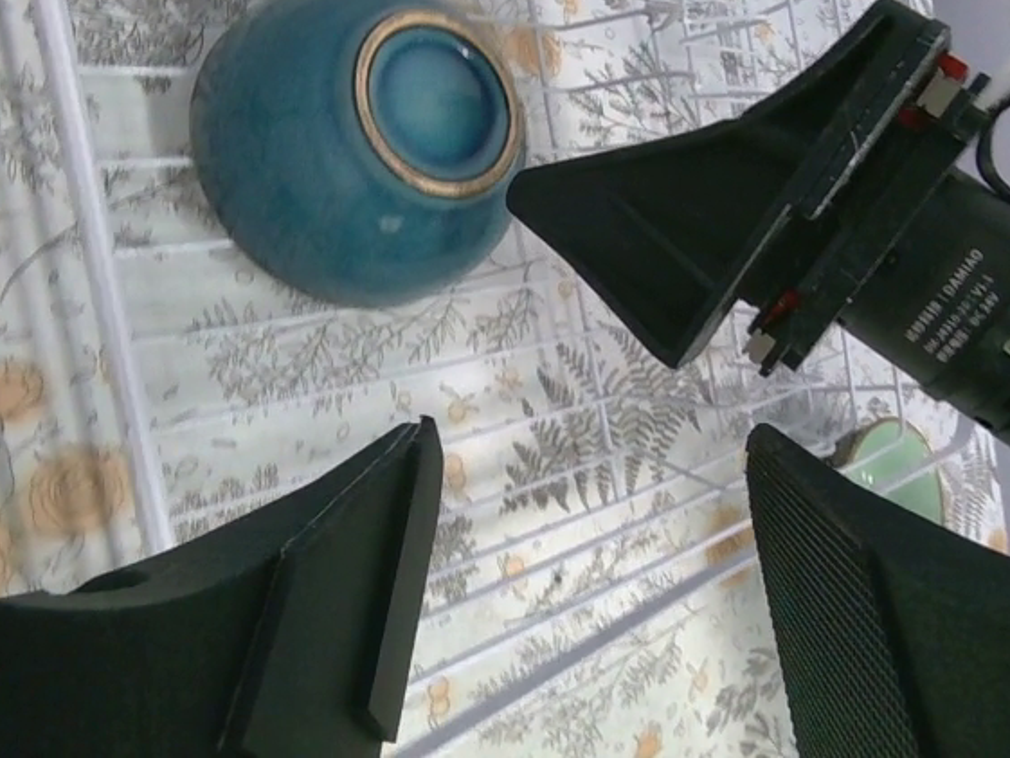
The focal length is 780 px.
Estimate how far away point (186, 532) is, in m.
0.277
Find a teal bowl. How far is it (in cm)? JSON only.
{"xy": [355, 114], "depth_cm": 23.6}
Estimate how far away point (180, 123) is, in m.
0.287
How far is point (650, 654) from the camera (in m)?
0.415
